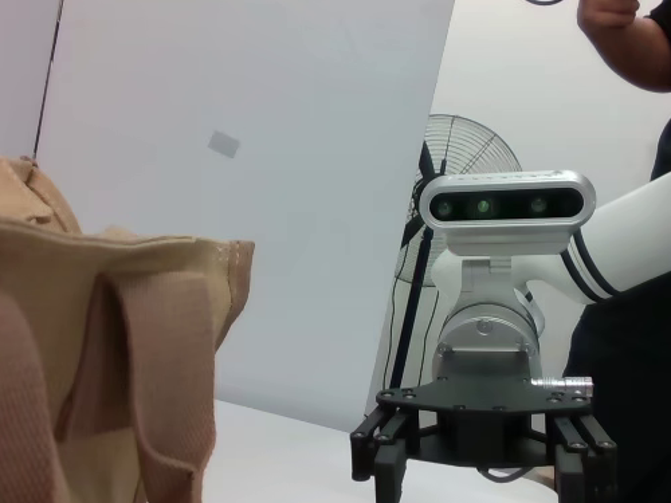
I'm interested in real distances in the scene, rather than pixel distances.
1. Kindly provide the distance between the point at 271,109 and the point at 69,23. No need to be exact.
0.23 metres
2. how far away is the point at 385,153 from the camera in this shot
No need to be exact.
0.82 metres
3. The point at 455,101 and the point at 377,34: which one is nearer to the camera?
The point at 377,34
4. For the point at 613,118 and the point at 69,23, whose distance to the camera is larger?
The point at 613,118
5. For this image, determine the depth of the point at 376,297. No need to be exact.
0.83 metres
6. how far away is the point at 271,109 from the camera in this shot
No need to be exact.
0.83 metres
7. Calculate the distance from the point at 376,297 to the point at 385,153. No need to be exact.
0.15 metres
